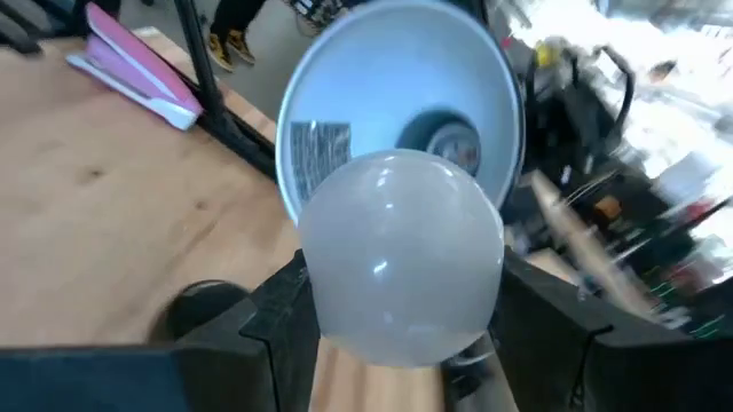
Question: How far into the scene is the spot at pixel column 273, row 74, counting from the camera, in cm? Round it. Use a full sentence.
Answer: Seen from the camera, the spot at pixel column 273, row 74 lies at a depth of 272 cm.

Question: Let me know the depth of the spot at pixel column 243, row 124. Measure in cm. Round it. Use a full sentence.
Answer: The spot at pixel column 243, row 124 has a depth from the camera of 65 cm.

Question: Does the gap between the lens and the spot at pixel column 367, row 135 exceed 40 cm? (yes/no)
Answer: no

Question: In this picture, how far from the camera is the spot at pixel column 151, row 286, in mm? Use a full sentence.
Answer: From the viewpoint of this photo, the spot at pixel column 151, row 286 is 367 mm away.

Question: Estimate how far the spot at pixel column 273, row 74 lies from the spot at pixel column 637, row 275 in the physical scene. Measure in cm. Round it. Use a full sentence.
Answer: The spot at pixel column 637, row 275 and the spot at pixel column 273, row 74 sit about 341 cm from each other.

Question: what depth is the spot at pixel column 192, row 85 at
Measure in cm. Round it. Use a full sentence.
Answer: The z-distance from the camera to the spot at pixel column 192, row 85 is 58 cm.

